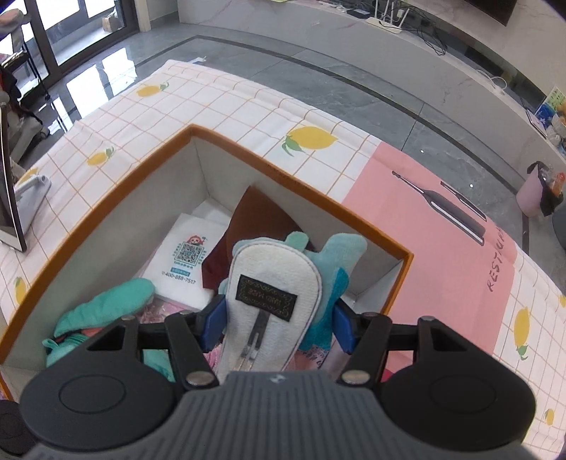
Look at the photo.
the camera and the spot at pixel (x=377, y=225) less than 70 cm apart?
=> Yep
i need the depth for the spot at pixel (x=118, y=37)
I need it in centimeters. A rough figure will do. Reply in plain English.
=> Somewhere near 143 cm.
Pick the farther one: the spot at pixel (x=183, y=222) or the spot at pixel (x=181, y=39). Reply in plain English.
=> The spot at pixel (x=181, y=39), I'd say.
